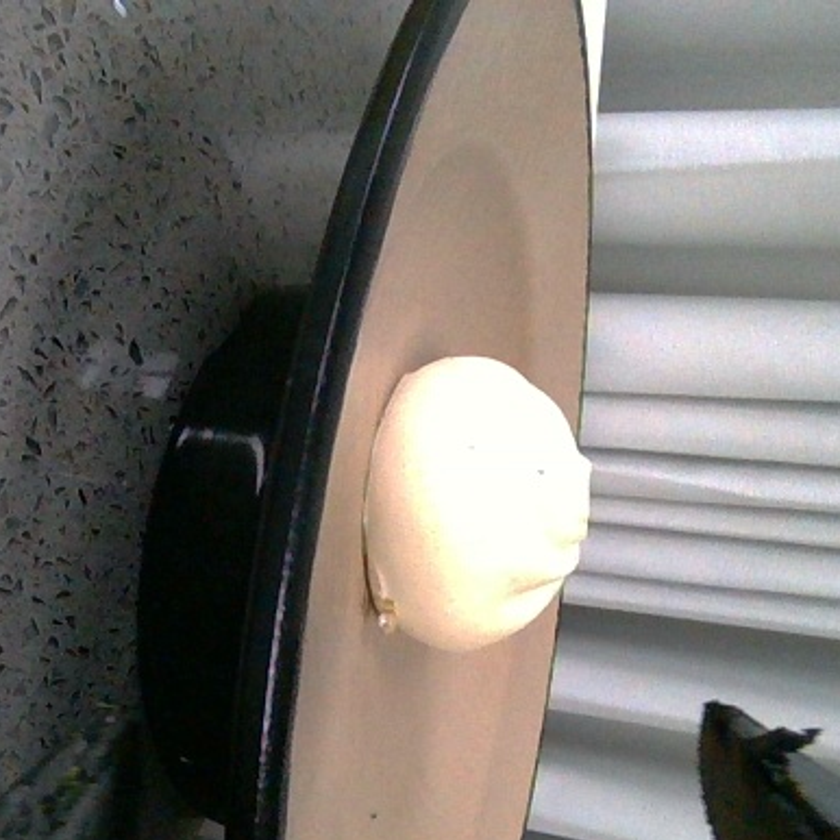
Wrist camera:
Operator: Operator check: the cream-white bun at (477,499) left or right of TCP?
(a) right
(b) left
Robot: (a)
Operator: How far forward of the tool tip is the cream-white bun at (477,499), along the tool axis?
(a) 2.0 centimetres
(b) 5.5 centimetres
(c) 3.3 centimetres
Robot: (b)
